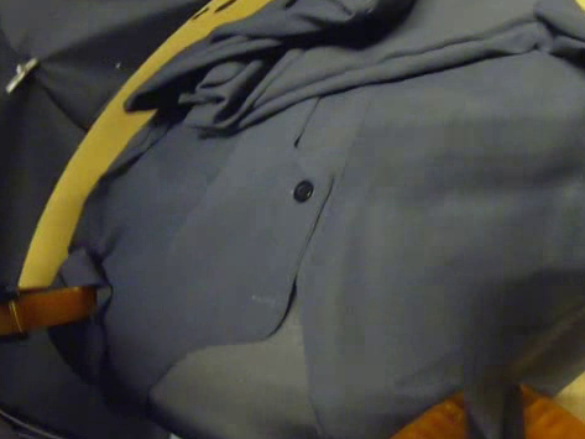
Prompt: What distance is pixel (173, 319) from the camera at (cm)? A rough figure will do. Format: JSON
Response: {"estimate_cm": 23}

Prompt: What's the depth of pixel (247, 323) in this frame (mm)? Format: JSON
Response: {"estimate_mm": 194}

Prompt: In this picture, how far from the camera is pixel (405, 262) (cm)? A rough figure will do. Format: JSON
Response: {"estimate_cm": 16}

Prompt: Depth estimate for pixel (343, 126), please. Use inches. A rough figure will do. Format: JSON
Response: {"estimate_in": 9}

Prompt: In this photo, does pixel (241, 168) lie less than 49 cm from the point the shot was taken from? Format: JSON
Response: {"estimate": true}

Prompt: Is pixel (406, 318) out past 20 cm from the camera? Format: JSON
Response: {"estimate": false}

